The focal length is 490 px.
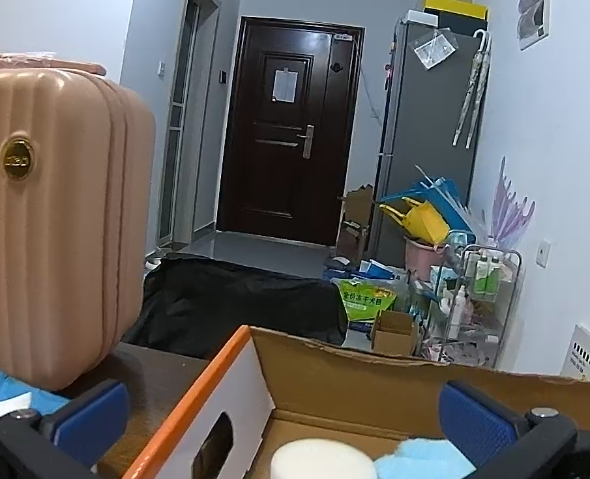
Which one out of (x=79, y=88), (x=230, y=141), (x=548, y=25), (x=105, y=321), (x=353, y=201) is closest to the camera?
(x=79, y=88)

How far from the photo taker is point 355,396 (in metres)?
0.337

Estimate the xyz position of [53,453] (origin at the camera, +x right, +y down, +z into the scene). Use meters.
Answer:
(-0.044, 0.039, 0.075)

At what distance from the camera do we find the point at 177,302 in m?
1.139

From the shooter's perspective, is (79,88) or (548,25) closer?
(79,88)

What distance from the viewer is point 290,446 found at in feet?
0.879

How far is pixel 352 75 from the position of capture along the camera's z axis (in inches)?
174.21

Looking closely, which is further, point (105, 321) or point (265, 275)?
point (265, 275)

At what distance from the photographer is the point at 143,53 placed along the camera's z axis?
2.611 m

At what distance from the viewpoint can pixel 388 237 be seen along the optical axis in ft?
9.383

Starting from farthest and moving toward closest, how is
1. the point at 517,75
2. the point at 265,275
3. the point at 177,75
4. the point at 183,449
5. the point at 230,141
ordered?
the point at 230,141
the point at 177,75
the point at 517,75
the point at 265,275
the point at 183,449

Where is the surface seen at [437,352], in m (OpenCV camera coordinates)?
(0.601, 0.470, 1.961)

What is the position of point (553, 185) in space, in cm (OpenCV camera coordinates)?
(92.5, -20.3, 156.8)

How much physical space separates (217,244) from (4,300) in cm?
413.8

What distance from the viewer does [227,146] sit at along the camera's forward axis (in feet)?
15.334

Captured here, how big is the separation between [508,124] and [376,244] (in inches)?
43.59

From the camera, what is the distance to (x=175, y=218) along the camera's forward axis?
382.5 centimetres

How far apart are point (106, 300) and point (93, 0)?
2593mm

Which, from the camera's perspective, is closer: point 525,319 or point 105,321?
point 105,321

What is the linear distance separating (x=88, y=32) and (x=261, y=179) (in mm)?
2551

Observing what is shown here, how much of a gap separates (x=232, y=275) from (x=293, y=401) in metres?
0.836

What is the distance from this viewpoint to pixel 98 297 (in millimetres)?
323

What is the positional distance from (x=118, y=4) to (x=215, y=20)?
154.8cm
